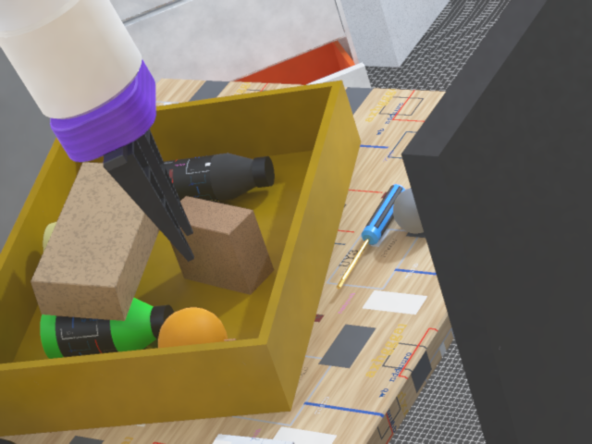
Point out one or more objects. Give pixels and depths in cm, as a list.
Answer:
- box [224, 247]: 173.7 cm

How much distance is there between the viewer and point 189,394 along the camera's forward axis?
1.624 meters

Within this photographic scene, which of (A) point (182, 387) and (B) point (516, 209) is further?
(A) point (182, 387)

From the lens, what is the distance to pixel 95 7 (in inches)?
41.85

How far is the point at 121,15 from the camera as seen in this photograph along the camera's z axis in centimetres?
287.8

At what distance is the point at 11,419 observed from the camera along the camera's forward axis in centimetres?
168.1

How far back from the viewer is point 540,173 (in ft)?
3.275

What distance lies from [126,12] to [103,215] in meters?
1.188

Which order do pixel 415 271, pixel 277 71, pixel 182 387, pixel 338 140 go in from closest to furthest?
pixel 182 387 → pixel 415 271 → pixel 338 140 → pixel 277 71

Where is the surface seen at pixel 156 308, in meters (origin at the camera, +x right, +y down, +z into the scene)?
(-0.125, 0.077, 1.712)

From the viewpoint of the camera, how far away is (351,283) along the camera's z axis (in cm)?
173.8

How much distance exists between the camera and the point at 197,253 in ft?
5.809

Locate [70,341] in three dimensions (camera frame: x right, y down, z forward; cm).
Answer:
(-20.3, 10.8, 172.0)

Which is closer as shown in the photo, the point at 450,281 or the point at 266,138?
the point at 450,281

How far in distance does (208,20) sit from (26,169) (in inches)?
28.93

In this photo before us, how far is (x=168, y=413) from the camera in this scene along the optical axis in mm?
1642

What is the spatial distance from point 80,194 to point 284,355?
274 millimetres

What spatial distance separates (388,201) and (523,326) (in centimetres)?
80.6
